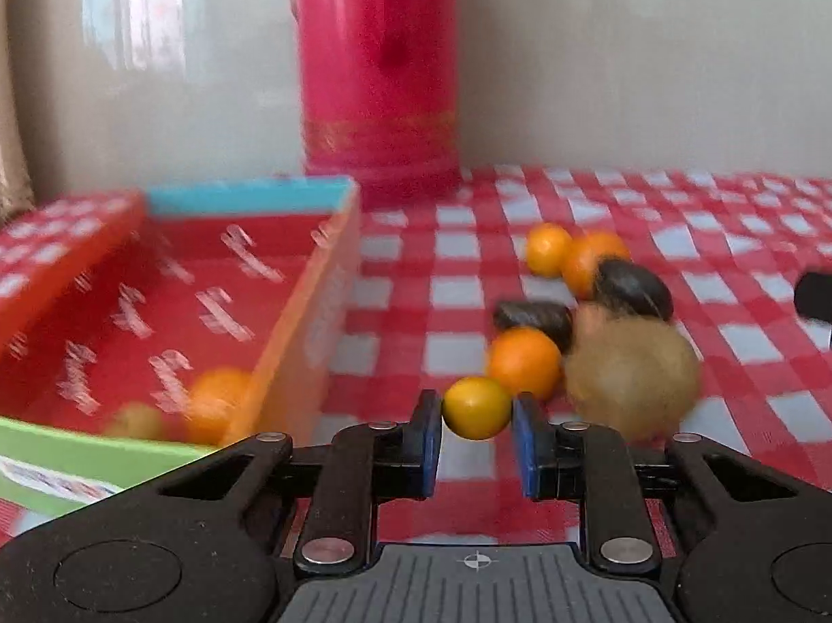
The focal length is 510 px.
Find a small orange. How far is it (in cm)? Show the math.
Position in the image: (547, 243)
Opposite edges: (536, 274), (555, 224)
Size in the image = √((555 − 536)² + (274 − 224)²) = 53 px
True size ≈ 3.4 cm
Depth = focal length × true size ÷ size in the image = 510 × 3.4 ÷ 53 = 32.7 cm
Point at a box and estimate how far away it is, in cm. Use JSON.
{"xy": [105, 300], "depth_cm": 25.9}
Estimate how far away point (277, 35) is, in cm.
48.3
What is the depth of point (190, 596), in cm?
4.5
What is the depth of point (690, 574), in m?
0.053
